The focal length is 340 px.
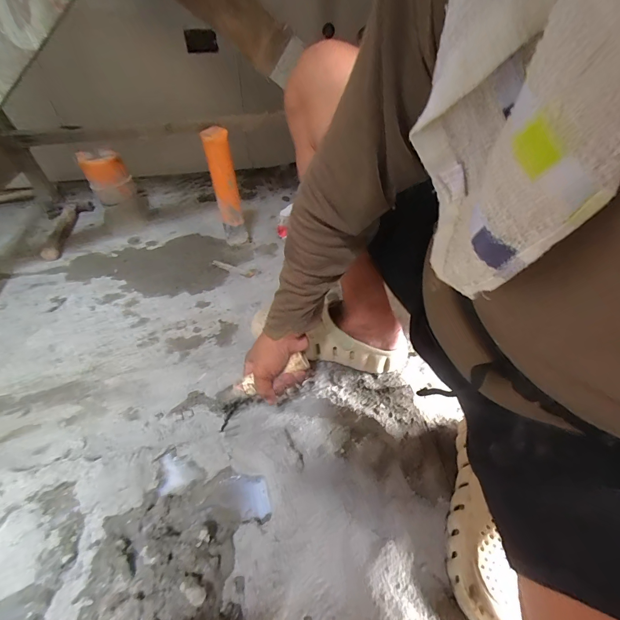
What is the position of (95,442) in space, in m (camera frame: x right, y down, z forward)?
(-0.331, 0.204, 0.524)

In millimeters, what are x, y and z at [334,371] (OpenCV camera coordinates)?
(46, 113, 625)

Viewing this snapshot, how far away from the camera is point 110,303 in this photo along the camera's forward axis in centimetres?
77.8

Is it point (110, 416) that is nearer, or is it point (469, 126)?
point (469, 126)

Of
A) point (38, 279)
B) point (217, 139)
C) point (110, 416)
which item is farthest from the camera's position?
point (38, 279)

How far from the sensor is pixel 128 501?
41.8cm

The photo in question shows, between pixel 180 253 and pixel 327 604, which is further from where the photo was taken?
pixel 180 253

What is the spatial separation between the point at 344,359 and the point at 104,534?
1.346 ft

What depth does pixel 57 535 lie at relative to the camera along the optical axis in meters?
0.39

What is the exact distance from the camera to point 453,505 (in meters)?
0.45

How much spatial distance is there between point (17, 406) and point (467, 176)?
0.73 meters

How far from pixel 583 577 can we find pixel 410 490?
285 mm

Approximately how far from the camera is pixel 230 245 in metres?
0.92

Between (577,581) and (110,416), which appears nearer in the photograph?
(577,581)

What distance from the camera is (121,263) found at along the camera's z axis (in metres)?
0.88

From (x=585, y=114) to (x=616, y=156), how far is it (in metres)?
0.02

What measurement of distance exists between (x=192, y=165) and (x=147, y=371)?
86.1cm

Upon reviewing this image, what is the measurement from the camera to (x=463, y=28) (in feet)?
0.49

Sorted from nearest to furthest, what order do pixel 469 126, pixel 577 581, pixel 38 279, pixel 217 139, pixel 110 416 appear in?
pixel 469 126
pixel 577 581
pixel 110 416
pixel 217 139
pixel 38 279

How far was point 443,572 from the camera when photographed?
0.41 meters

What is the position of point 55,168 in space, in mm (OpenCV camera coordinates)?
(-793, -442, 1061)

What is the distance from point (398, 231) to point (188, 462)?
0.43 metres

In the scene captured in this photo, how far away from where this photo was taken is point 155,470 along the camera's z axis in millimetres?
455
